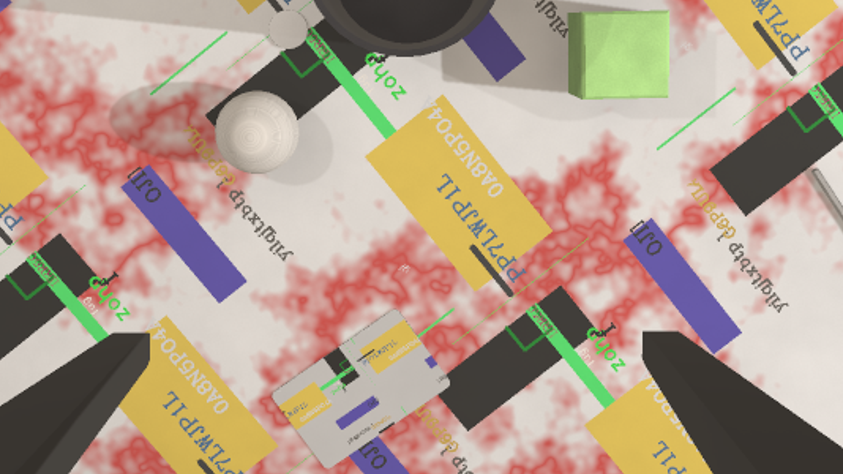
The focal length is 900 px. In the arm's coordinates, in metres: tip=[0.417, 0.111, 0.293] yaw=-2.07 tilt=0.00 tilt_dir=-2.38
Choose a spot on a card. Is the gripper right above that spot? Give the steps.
Card: pixel (360, 389)
Where the gripper would land: (408, 120)
Gap right in the image ≈ -0.026 m
Gap up in the image ≈ -0.150 m
Image right, in the arm's axes = (cos(yaw), sin(yaw)) = (cos(-2.07), sin(-2.07)) = (-0.479, -0.878)
Image up, in the arm's axes = (-sin(yaw), cos(yaw)) = (0.878, -0.479)
Move = gap right · image right + gap up · image up = -0.026 · (-0.479, -0.878) + (-0.150) · (0.878, -0.479) = (-0.119, 0.095) m
New position = tip + move = (0.417, 0.111) + (-0.119, 0.095) = (0.298, 0.206) m
Length of the move = √((-0.119)² + 0.095²) = 0.152 m
Lined up (within 0.02 m)? 0.152 ≥ 0.02, so no
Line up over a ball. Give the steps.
Ball: pixel (256, 131)
Where the gripper would land: (408, 120)
Gap right in the image ≈ -0.075 m
Gap up in the image ≈ -0.001 m
Image right, in the arm's axes = (cos(yaw), sin(yaw)) = (cos(-2.07), sin(-2.07)) = (-0.479, -0.878)
Image up, in the arm's axes = (-sin(yaw), cos(yaw)) = (0.878, -0.479)
Move = gap right · image right + gap up · image up = -0.075 · (-0.479, -0.878) + (-0.001) · (0.878, -0.479) = (0.035, 0.066) m
New position = tip + move = (0.417, 0.111) + (0.035, 0.066) = (0.452, 0.177) m
Length of the move = √(0.035² + 0.066²) = 0.075 m
Already lined up (within 0.02 m)? 0.075 ≥ 0.02, so no
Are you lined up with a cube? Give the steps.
Cube: pixel (619, 54)
Where the gripper would land: (408, 120)
Gap right in the image ≈ 0.104 m
Gap up in the image ≈ 0.037 m
Image right, in the arm's axes = (cos(yaw), sin(yaw)) = (cos(-2.07), sin(-2.07)) = (-0.479, -0.878)
Image up, in the arm's axes = (-sin(yaw), cos(yaw)) = (0.878, -0.479)
Move = gap right · image right + gap up · image up = 0.104 · (-0.479, -0.878) + 0.037 · (0.878, -0.479) = (-0.017, -0.109) m
New position = tip + move = (0.417, 0.111) + (-0.017, -0.109) = (0.400, 0.002) m
Length of the move = √((-0.017)² + (-0.109)²) = 0.110 m
Lined up (within 0.02 m)? 0.110 ≥ 0.02, so no
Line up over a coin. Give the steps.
Coin: pixel (288, 29)
Where the gripper would land: (408, 120)
Gap right in the image ≈ -0.064 m
Gap up in the image ≈ 0.049 m
Image right, in the arm's axes = (cos(yaw), sin(yaw)) = (cos(-2.07), sin(-2.07)) = (-0.479, -0.878)
Image up, in the arm's axes = (-sin(yaw), cos(yaw)) = (0.878, -0.479)
Move = gap right · image right + gap up · image up = -0.064 · (-0.479, -0.878) + 0.049 · (0.878, -0.479) = (0.074, 0.033) m
New position = tip + move = (0.417, 0.111) + (0.074, 0.033) = (0.491, 0.144) m
Length of the move = √(0.074² + 0.033²) = 0.081 m
Already lined up (within 0.02 m)? 0.081 ≥ 0.02, so no
